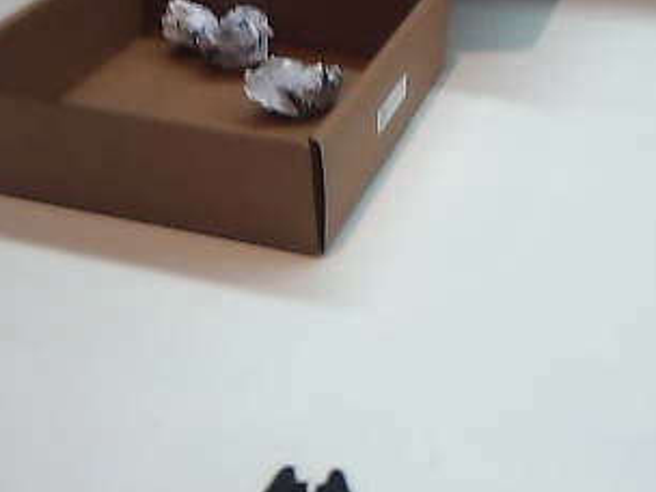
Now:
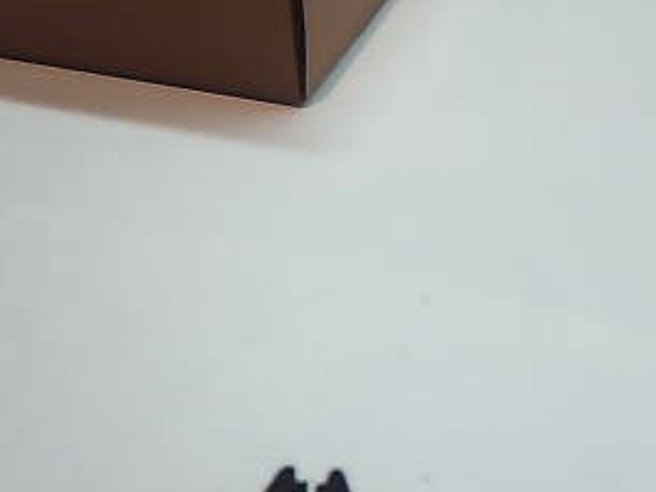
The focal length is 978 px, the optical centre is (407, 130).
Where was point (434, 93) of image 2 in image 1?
[441, 244]
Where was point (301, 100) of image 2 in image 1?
[319, 251]
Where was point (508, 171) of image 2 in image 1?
[507, 328]
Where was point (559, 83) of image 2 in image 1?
[555, 233]
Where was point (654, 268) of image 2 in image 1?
[638, 431]
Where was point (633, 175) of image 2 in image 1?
[620, 333]
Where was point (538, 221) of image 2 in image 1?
[534, 380]
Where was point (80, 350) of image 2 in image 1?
out of view
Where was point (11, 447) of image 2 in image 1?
out of view
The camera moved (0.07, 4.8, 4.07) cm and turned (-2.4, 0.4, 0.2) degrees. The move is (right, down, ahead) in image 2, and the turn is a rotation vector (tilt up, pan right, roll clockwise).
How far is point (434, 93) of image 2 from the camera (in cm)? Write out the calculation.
In image 1: (441, 244)
Lens distortion: small
With the camera's turn undone = (441, 244) rotated by (2.4, -0.4, -0.2) degrees = (434, 203)
Shift in y = 203 - 93 = 110 px
Pixels from centre = 203 - 130 = 73 px
Depth = (focal length * move down - pixels from centre * move ahead) / shift = (978 * 4.8 - 73 * 4.07) / 110 = (4694.4 - 297.11) / 110 = 4397.29 / 110 = 40.0 cm
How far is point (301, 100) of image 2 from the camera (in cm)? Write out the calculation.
In image 1: (319, 251)
Lens distortion: small
With the camera's turn undone = (319, 251) rotated by (2.4, -0.4, -0.2) degrees = (313, 210)
Shift in y = 210 - 100 = 110 px
Pixels from centre = 210 - 130 = 80 px
Depth = (focal length * move down - pixels from centre * move ahead) / shift = (978 * 4.8 - 80 * 4.07) / 110 = (4694.4 - 325.6) / 110 = 4368.8 / 110 = 39.7 cm
